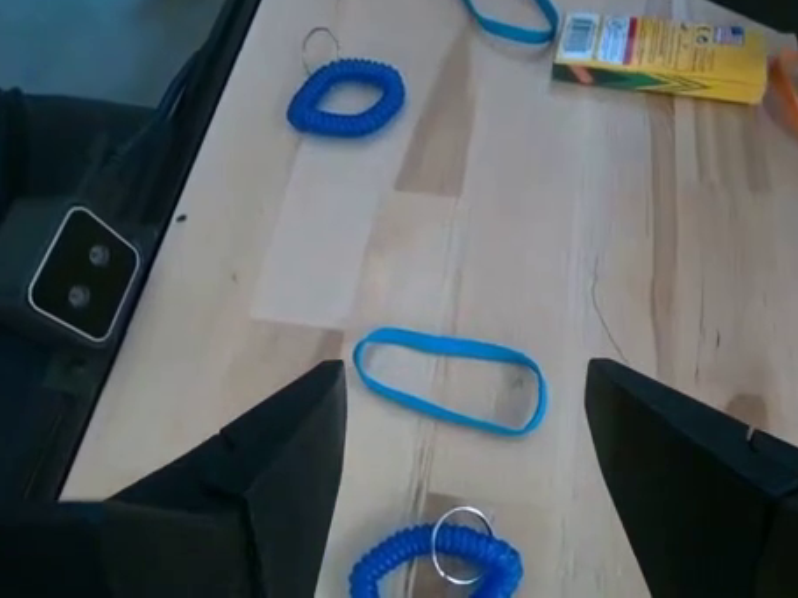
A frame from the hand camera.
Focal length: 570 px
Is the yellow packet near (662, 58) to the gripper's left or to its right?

right

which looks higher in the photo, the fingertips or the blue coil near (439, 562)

the fingertips

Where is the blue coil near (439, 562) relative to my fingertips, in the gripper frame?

left 0.2 in / down 4.0 in / forward 2.0 in

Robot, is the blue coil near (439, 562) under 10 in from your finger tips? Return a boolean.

true

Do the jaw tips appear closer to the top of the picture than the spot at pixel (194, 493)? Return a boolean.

true

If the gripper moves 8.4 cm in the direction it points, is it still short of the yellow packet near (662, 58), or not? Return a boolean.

true

